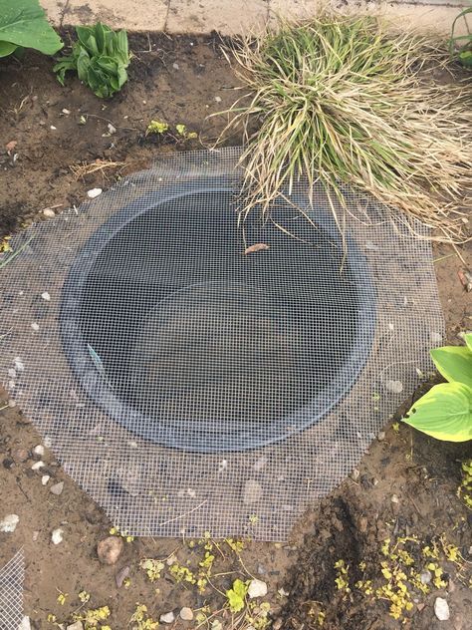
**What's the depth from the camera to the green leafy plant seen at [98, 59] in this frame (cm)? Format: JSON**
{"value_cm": 127.5}

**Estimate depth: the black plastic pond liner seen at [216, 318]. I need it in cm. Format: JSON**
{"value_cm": 116.2}

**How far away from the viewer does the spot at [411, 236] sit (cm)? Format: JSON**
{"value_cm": 124.1}

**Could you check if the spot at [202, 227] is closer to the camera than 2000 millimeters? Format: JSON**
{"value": true}

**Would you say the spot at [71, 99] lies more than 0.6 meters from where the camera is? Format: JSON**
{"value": true}

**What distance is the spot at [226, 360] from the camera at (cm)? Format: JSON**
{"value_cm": 113.2}

